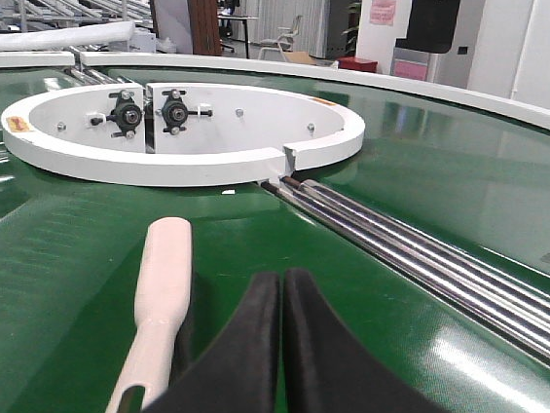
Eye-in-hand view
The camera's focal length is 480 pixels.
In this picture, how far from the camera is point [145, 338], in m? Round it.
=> 0.28 m
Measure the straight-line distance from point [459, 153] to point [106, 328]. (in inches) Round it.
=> 29 in
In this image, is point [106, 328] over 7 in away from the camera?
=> Yes
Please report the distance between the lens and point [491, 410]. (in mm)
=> 334 mm
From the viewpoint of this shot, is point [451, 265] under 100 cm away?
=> Yes
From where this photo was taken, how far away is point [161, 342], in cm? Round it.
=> 28 cm
